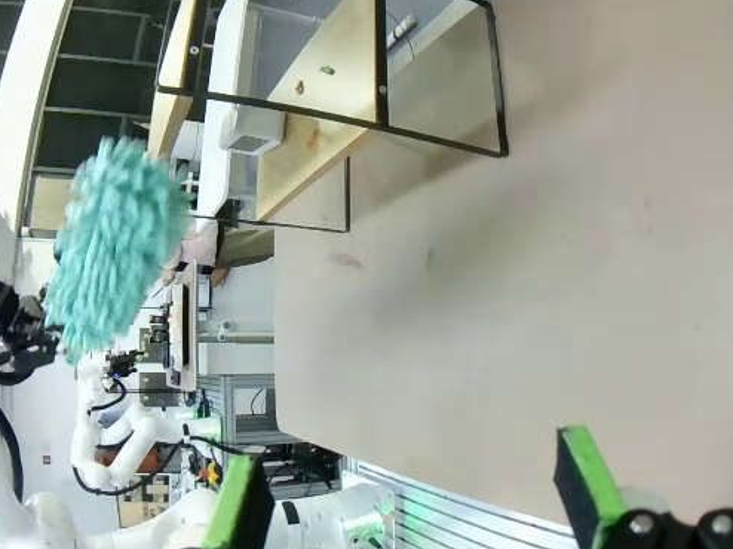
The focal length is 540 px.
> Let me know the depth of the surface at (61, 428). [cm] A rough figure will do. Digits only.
498
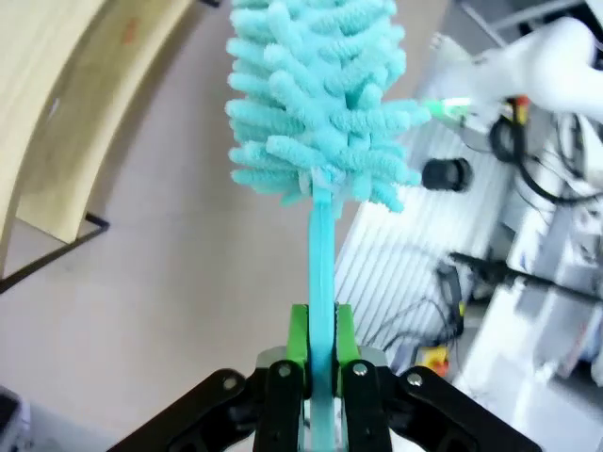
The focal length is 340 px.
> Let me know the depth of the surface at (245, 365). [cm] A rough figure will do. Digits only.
58
